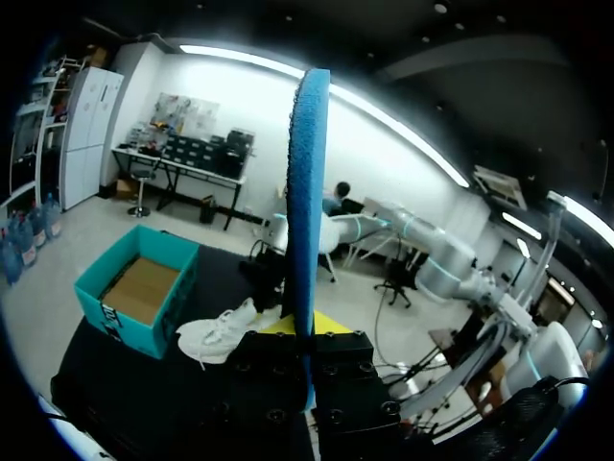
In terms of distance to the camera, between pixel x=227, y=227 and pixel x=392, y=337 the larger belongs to pixel x=227, y=227.
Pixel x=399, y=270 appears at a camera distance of 11.1 ft.
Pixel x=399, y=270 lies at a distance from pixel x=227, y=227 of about 9.9 ft.
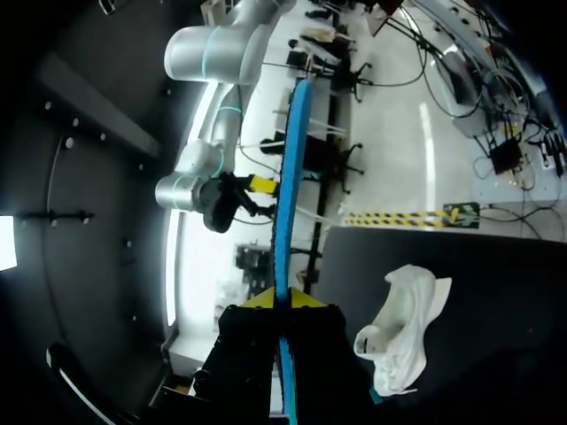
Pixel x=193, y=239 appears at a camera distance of 9.8 ft.
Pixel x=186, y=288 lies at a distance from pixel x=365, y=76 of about 15.4 ft.
